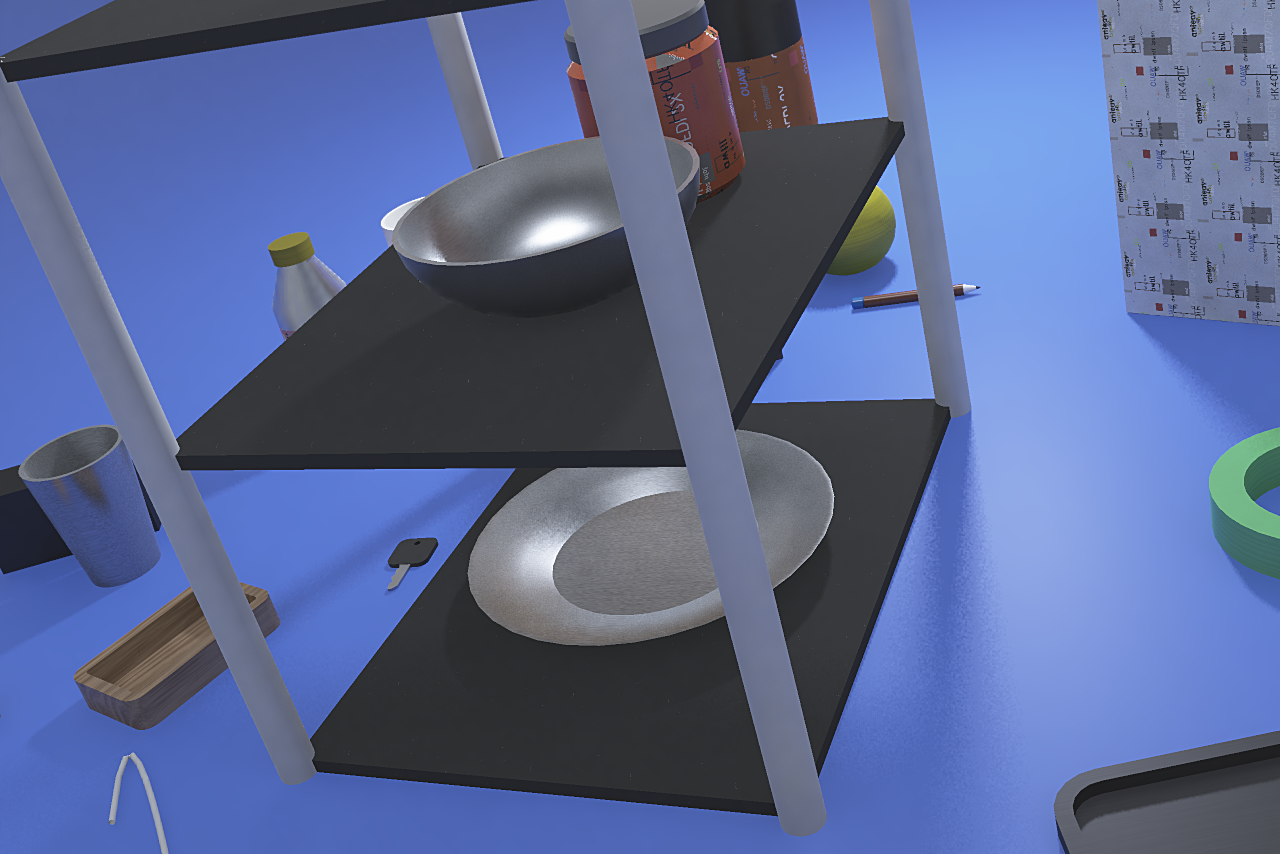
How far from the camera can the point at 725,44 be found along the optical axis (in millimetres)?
1148

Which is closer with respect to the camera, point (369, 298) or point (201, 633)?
point (369, 298)

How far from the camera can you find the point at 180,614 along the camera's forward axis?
908 mm

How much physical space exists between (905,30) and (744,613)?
1.213 ft

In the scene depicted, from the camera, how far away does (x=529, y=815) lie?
70.1 cm

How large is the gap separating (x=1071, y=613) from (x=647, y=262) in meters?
0.331

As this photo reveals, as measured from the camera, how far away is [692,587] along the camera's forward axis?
80.8cm

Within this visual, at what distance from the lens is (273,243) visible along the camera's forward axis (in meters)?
1.067

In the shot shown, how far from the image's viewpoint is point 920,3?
1719 millimetres

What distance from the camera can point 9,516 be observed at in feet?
3.341

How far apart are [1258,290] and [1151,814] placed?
423 mm

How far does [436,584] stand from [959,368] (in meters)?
0.335

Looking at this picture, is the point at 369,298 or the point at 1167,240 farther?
the point at 1167,240

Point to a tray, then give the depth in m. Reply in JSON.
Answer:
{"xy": [162, 661], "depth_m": 0.887}

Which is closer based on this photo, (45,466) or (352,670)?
(352,670)

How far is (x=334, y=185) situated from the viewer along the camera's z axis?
5.408ft

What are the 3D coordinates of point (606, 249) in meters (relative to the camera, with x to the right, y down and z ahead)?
(-0.015, -0.077, 0.659)

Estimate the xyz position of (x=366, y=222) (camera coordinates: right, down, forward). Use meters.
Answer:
(-0.273, -0.204, 1.512)

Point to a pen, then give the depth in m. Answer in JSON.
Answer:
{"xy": [902, 297], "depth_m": 1.064}
